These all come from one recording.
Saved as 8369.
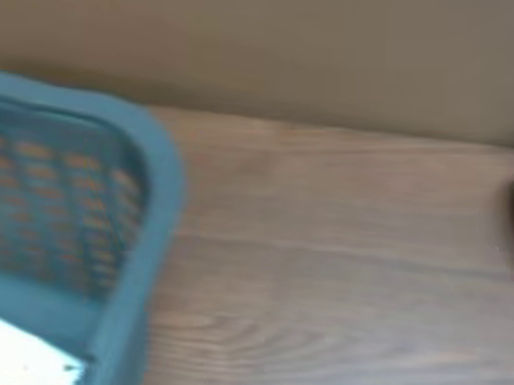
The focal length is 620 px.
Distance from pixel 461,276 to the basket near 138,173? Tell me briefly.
Close to 15.6 inches.
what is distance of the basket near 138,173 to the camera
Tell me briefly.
Estimated at 14.2 inches.
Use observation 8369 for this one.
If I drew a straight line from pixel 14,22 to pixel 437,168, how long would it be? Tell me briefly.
Somewhere around 20.0 inches.
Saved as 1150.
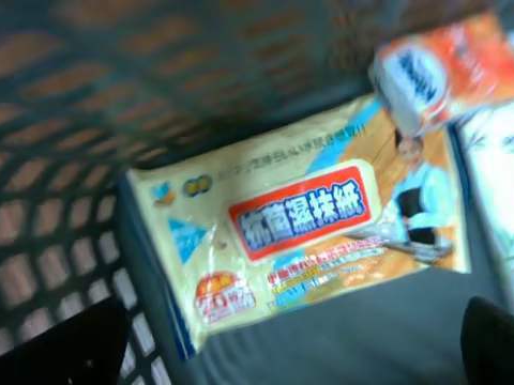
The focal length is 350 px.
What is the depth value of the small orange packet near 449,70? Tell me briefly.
7.2 inches, roughly.
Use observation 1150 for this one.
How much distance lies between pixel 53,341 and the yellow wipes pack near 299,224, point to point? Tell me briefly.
Just about 6.3 inches.
